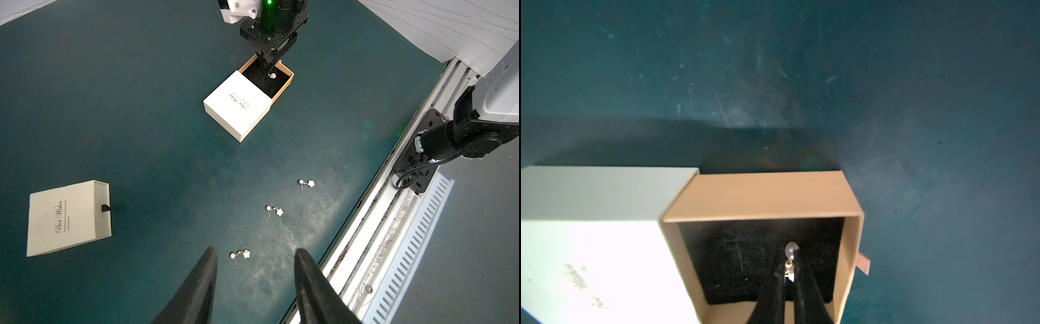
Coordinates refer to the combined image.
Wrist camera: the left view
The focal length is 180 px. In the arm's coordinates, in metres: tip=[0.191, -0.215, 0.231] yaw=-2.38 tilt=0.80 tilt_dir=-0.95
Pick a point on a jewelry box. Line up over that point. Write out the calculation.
Jewelry box: at (238, 107)
Where the gripper would land: (238, 234)
Offset right in the picture ≈ -0.006 m
Offset up in the picture ≈ 0.201 m
Picture right, in the arm's axes = (cos(yaw), sin(yaw)) = (cos(-2.38), sin(-2.38)) = (-0.724, -0.690)
Picture up, in the arm's axes = (-sin(yaw), cos(yaw)) = (0.690, -0.724)
Move = offset right × picture right + offset up × picture up = -0.006 × (-0.724, -0.690) + 0.201 × (0.690, -0.724) = (0.143, -0.141) m
New position = tip + move = (0.191, -0.215) + (0.143, -0.141) = (0.334, -0.356) m
Distance to move = √(0.143² + (-0.141)²) = 0.201 m
Lined up before moving (within 0.02 m)? 0.201 ≥ 0.02, so no
